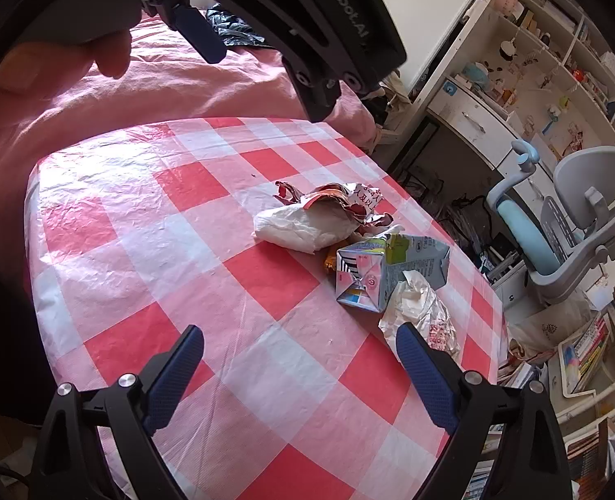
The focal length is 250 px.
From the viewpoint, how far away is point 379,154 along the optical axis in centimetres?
109.2

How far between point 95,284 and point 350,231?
196 mm

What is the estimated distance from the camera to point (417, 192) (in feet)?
4.177

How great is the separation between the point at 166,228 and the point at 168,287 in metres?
0.049

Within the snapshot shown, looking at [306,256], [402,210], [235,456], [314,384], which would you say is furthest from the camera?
[402,210]

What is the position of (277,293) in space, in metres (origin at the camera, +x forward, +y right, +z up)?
(0.173, -0.021, -0.030)

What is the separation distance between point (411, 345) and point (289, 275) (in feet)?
0.367

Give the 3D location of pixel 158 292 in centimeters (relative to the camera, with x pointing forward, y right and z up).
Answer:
(13.2, -9.0, -2.5)

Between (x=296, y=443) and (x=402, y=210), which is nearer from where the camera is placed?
(x=296, y=443)

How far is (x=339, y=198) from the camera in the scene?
18.6cm

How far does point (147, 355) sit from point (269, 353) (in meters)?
0.072

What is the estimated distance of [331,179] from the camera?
31.8 centimetres

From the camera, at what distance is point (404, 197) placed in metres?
0.398

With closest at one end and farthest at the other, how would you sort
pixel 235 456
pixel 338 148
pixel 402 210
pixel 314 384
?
1. pixel 235 456
2. pixel 314 384
3. pixel 402 210
4. pixel 338 148

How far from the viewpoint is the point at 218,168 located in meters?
0.232

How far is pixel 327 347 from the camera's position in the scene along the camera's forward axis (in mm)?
163

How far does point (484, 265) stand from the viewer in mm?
1134

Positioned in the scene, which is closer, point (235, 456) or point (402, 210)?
point (235, 456)

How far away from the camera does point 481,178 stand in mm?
1248

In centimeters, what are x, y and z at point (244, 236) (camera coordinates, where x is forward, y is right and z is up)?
(19.3, -4.9, 1.1)

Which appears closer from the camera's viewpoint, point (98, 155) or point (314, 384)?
point (314, 384)

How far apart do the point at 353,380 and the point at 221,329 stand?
0.094 m

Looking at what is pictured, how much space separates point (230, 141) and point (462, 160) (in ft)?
5.029
